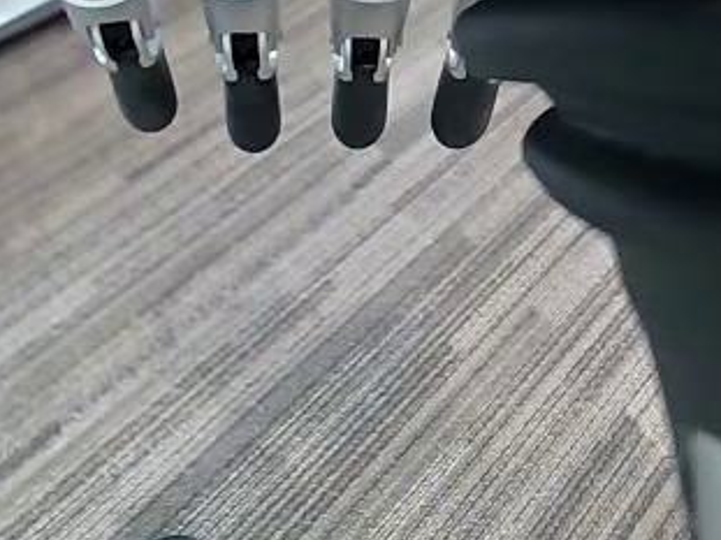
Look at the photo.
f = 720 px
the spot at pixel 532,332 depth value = 68.8 centimetres.
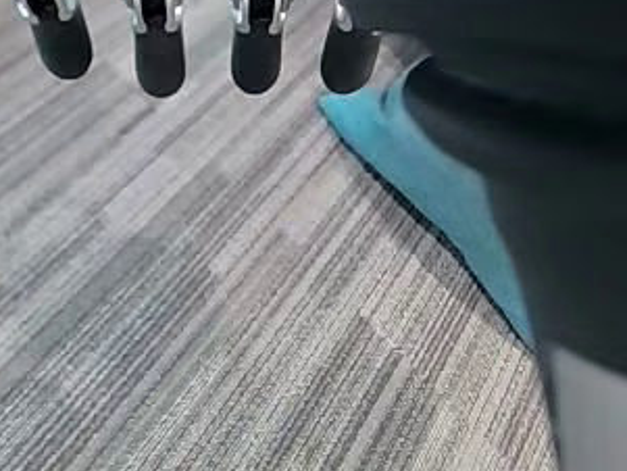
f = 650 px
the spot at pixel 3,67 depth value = 67.1 centimetres.
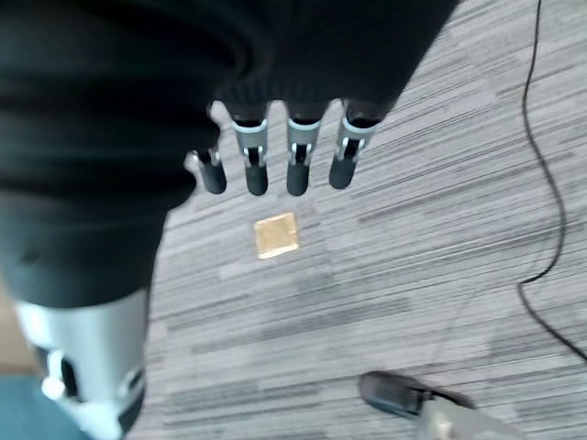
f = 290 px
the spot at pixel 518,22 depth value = 67.1 centimetres.
